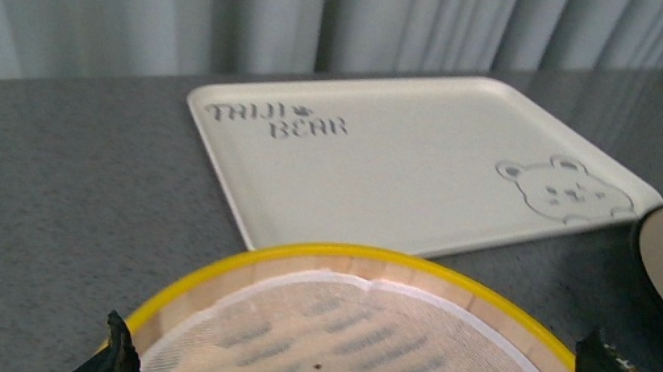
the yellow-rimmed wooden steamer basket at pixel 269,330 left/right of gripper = left
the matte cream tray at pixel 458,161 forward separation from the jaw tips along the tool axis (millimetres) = 392
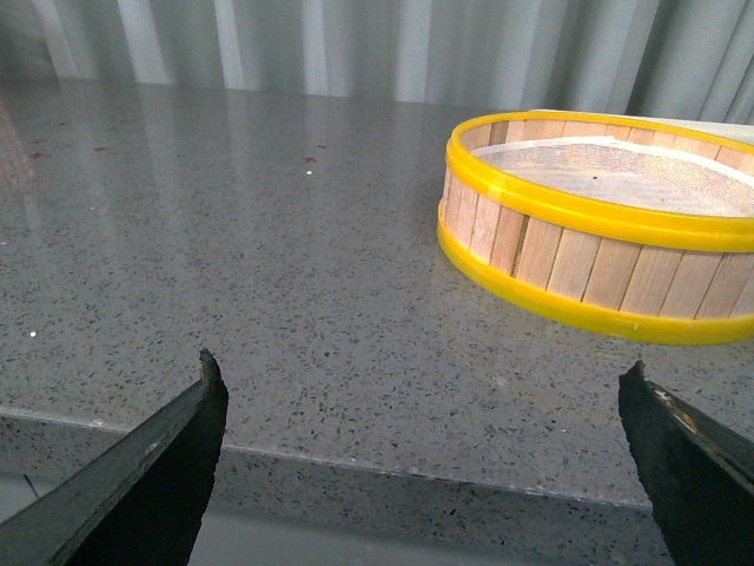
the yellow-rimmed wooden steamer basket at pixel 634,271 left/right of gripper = right
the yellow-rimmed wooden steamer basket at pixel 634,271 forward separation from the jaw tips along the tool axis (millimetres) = 117
